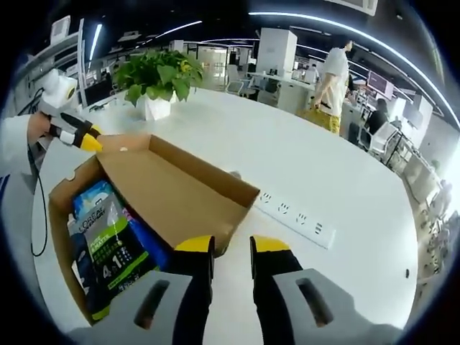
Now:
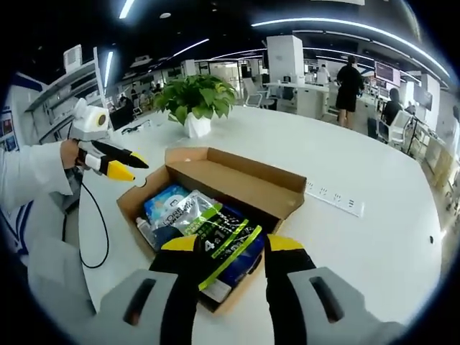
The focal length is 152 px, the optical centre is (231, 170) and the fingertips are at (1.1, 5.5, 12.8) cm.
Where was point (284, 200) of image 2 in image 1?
[223, 217]
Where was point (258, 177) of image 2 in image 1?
[201, 182]
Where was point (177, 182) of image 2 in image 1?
[106, 178]
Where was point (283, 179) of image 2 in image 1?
[230, 187]
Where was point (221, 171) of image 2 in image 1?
[160, 167]
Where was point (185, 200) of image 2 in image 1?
[100, 206]
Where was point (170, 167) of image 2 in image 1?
[98, 159]
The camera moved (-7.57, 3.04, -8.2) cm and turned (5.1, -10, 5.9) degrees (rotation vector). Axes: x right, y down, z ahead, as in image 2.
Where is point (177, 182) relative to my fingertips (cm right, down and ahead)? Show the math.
Same point in image 1: (106, 178)
Lens distortion: too large to triangulate
Depth ≈ 35.2 cm
Right of the camera ≈ -12.9 cm
Down from the camera ≈ 3.1 cm
Offset = (right, down, depth) - fingertips = (-12.9, 3.1, 35.2) - (1.1, 5.5, 12.8) = (-14.0, -2.4, 22.4) cm
Would the fingertips close on that exact spot? no
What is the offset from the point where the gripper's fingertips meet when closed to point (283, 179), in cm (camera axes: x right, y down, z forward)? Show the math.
Same point in image 1: (230, 187)
Lens distortion: too large to triangulate
Depth ≈ 34.0 cm
Right of the camera ≈ 12.3 cm
Down from the camera ≈ 2.2 cm
Offset = (right, down, depth) - fingertips = (12.3, 2.2, 34.0) - (1.1, 5.5, 12.8) = (11.2, -3.3, 21.2) cm
Would the fingertips close on that exact spot? no
